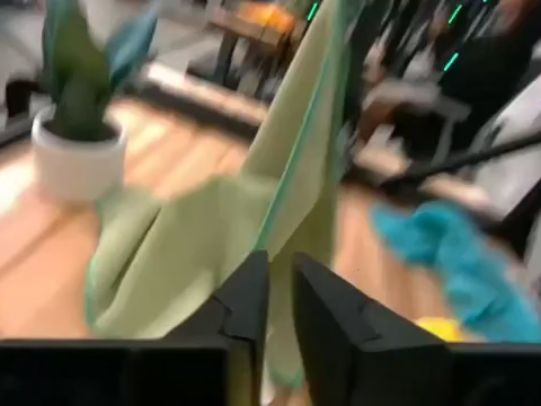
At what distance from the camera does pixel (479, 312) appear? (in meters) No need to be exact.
0.43
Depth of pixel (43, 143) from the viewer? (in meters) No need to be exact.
0.36
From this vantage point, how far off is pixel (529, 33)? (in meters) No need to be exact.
1.71
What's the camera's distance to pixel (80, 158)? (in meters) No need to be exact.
0.37
